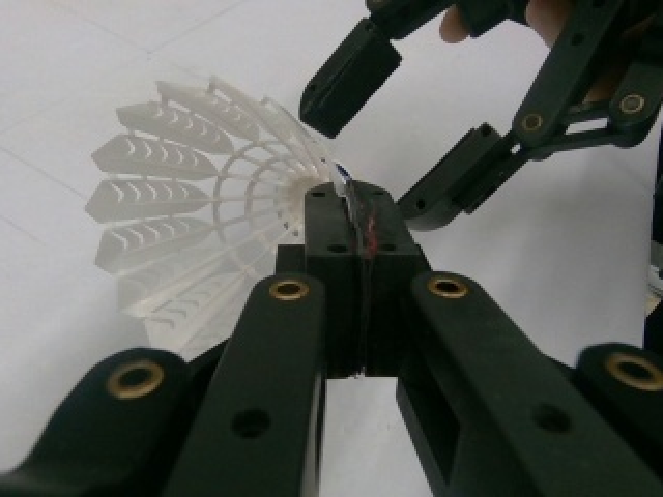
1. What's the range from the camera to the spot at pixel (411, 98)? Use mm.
329 millimeters
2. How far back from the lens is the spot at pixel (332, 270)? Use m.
0.088 meters
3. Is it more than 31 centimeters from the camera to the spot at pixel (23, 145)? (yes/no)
no
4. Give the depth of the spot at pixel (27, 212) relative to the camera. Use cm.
20.7 centimeters
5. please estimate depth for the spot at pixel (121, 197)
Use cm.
15.2 centimeters
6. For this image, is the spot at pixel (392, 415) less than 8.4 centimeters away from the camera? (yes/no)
no
